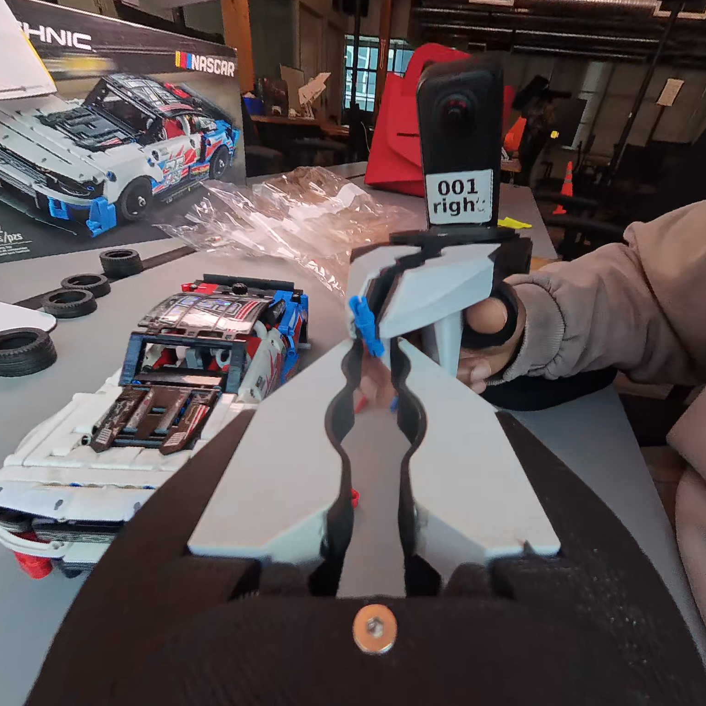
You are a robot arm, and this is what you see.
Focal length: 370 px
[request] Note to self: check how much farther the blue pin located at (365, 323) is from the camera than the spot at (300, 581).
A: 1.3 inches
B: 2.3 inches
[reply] B
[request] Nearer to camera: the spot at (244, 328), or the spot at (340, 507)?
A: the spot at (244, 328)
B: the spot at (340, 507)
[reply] B
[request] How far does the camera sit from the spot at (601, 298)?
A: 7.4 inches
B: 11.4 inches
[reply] B
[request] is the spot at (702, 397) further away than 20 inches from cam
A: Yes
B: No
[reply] B
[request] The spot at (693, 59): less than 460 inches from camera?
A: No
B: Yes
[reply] B
